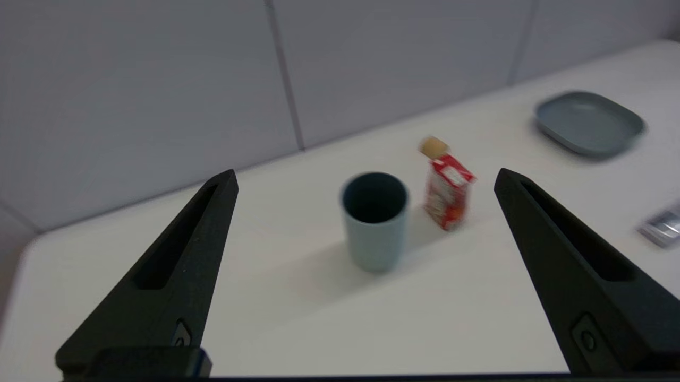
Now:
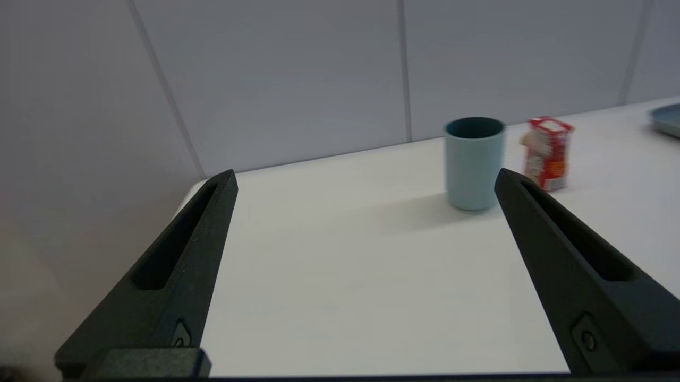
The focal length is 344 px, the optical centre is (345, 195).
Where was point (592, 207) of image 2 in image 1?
[489, 252]
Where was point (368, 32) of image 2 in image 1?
[229, 37]
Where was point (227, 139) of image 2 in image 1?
[58, 187]
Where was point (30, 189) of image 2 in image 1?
out of view
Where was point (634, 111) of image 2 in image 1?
[521, 98]
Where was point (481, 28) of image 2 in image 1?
[372, 21]
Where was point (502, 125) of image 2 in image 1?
[405, 191]
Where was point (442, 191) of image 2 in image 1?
[344, 237]
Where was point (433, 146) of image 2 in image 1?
[328, 160]
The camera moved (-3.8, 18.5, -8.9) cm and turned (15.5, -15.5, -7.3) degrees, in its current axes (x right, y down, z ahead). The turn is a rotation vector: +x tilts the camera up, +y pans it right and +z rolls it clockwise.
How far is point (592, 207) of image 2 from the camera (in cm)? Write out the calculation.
Same point in image 1: (489, 252)
Lens distortion: small
Corrected for the turn = (489, 252) rotated by (-15.5, 15.5, 7.3) degrees = (622, 407)
Disparity in y = 407 − 207 = 200 px
Pixels from centre = 407 − 195 = 212 px
Depth = (focal length × move down − pixels from centre × move ahead) ÷ disparity = (344 × 18.5 − 212 × (-8.9)) ÷ 200 = (6364 − (-1886.8)) ÷ 200 = 8250.8 ÷ 200 = 41.3 cm
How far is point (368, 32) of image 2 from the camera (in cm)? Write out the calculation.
Same point in image 1: (229, 37)
Lens distortion: small
Corrected for the turn = (229, 37) rotated by (-15.5, 15.5, 7.3) degrees = (344, 138)
Disparity in y = 138 − 32 = 106 px
Pixels from centre = 138 − 195 = -57 px
Depth = (focal length × move down − pixels from centre × move ahead) ÷ disparity = (344 × 18.5 − (-57) × (-8.9)) ÷ 106 = (6364 − 507.3) ÷ 106 = 5856.7 ÷ 106 = 55.3 cm
